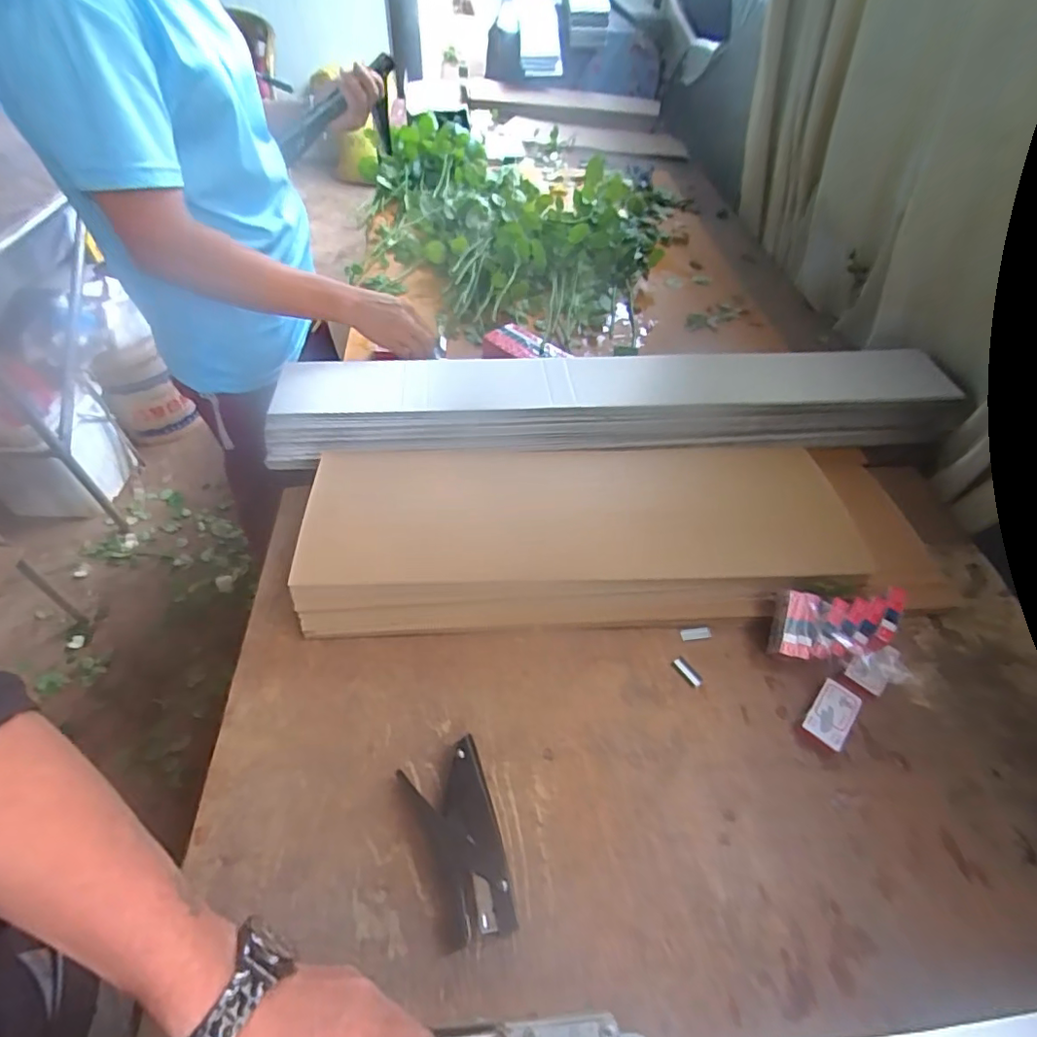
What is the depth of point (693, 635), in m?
0.62
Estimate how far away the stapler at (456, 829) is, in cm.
47.2
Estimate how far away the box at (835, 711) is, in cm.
55.9
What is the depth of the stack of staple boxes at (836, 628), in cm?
59.9
